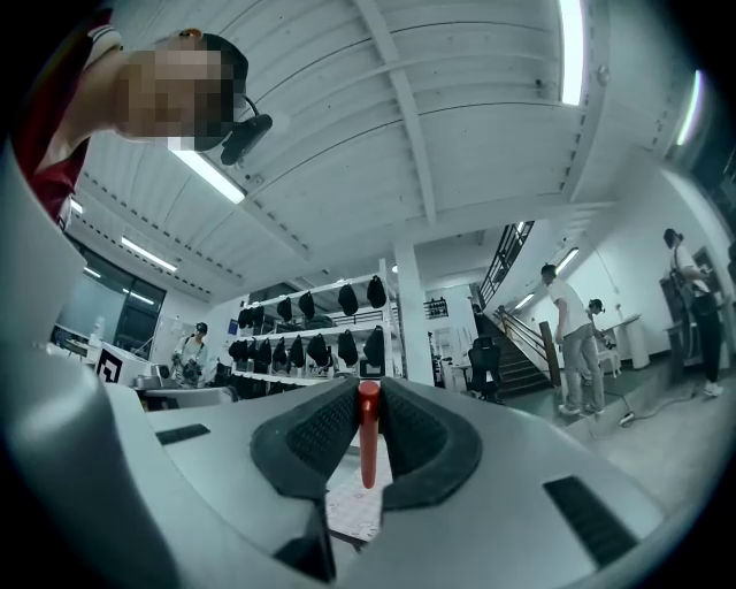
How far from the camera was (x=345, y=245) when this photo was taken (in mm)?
2612

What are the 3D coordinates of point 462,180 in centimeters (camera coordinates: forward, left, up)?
(162.2, -104.9, 128.3)

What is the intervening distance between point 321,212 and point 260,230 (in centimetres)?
101.1

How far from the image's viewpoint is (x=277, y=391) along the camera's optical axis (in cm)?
132.4

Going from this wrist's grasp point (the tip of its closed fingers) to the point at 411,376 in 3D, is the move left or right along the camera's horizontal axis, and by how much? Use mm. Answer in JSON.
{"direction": "right", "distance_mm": 383}

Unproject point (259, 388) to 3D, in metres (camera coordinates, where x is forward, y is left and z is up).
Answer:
(1.391, 1.070, -0.918)

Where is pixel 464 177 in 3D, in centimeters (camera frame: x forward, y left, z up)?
(158.9, -104.9, 129.3)

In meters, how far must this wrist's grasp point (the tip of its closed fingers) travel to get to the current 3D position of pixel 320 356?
1.36

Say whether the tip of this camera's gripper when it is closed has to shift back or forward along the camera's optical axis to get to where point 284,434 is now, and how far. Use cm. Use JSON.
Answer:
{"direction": "back", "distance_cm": 5.8}

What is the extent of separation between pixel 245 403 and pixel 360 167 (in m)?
2.01

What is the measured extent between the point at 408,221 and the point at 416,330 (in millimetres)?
1439

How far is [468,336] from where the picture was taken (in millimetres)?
3300

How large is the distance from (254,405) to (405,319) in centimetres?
171.2

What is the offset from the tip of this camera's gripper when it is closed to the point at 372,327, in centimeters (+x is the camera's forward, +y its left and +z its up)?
(118.7, -2.2, -20.3)

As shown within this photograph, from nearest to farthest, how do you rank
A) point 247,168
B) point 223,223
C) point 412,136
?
1. point 412,136
2. point 247,168
3. point 223,223

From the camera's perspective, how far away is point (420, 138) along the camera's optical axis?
1131 millimetres

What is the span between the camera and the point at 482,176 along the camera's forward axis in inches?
60.69

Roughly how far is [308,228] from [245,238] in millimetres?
1098

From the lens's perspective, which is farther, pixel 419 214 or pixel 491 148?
pixel 419 214

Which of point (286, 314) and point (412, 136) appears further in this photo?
point (286, 314)

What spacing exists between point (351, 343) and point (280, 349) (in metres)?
0.80

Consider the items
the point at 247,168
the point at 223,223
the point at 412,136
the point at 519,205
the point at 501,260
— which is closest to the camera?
the point at 412,136

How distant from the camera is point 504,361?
332.5cm

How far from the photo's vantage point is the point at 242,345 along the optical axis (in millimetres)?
1729

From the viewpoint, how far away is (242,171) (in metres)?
1.39

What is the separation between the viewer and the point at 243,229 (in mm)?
2158
